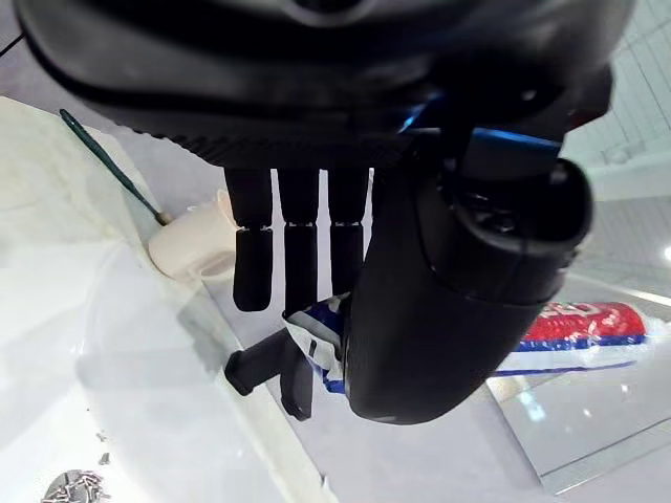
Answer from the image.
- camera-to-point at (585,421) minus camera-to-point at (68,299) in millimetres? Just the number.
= 143
